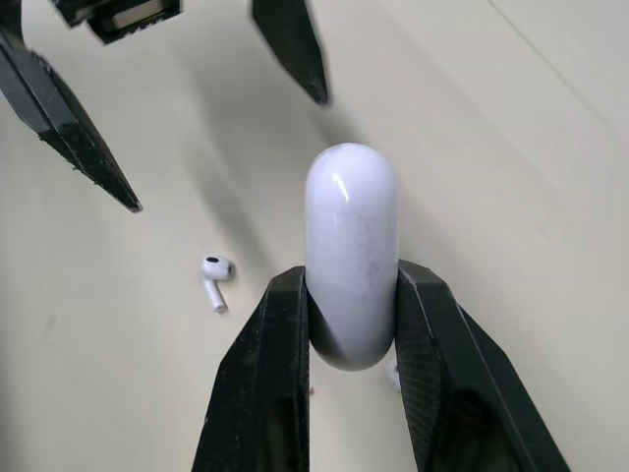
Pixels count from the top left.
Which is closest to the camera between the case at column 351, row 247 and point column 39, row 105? case at column 351, row 247
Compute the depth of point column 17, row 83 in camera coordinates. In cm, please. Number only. 11
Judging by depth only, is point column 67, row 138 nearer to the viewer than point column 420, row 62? yep
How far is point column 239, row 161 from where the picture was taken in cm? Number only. 24
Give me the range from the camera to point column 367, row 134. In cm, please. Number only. 23
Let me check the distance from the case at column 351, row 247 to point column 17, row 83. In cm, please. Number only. 11
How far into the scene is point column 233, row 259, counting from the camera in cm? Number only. 22
